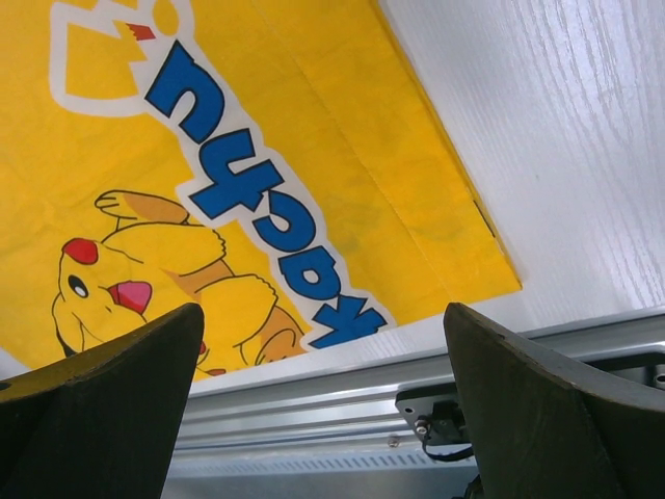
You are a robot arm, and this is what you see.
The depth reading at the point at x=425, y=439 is 371 mm.
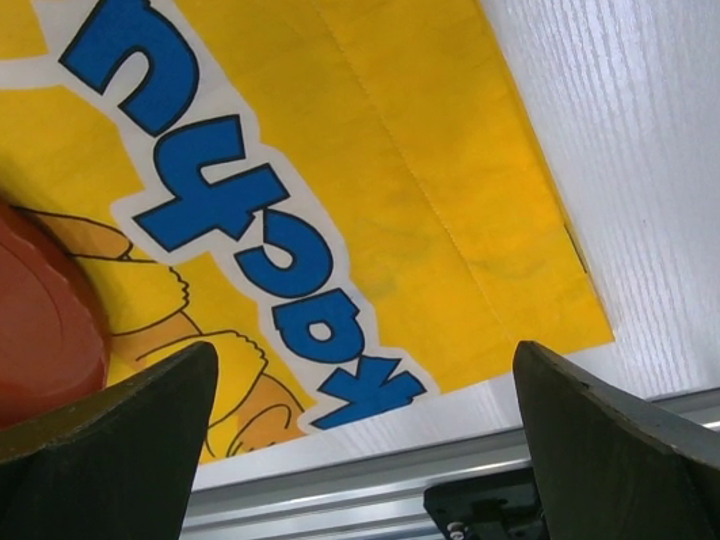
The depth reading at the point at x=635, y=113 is 186 mm.
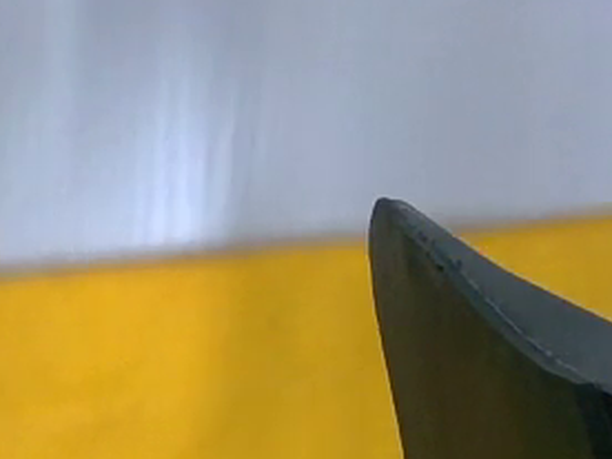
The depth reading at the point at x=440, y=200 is 287 mm.
